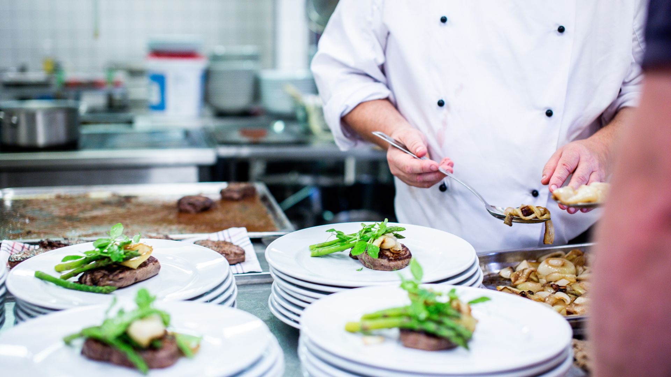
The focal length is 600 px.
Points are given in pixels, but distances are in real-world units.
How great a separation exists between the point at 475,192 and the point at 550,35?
62 cm

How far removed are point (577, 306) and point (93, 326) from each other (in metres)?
0.94

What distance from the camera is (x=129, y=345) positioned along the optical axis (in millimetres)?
780

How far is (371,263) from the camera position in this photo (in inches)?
46.7

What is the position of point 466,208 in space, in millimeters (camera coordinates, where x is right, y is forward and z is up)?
(399, 1811, -60)

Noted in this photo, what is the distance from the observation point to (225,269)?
1.11 metres

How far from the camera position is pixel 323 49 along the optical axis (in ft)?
6.32

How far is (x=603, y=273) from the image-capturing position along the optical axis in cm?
61

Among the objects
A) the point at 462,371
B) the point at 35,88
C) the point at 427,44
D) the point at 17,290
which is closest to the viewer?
the point at 462,371

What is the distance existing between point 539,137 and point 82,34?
18.5 ft

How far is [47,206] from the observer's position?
219 cm

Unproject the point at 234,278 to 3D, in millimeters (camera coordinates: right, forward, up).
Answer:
(-216, 1274, -192)

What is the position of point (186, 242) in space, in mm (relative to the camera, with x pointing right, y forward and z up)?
(-339, 1356, -122)

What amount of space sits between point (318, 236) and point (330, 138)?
2.50 m

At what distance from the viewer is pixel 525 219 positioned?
1.41m

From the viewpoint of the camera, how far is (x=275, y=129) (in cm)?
414

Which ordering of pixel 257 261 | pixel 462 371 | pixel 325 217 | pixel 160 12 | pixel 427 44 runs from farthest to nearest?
pixel 160 12 → pixel 325 217 → pixel 427 44 → pixel 257 261 → pixel 462 371

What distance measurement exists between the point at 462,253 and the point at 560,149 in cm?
48

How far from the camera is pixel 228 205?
229 cm

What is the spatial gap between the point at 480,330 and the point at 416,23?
116 cm

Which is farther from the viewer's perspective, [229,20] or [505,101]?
[229,20]

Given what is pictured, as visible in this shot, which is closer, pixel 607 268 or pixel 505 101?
pixel 607 268

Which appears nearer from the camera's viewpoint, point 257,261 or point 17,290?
point 17,290
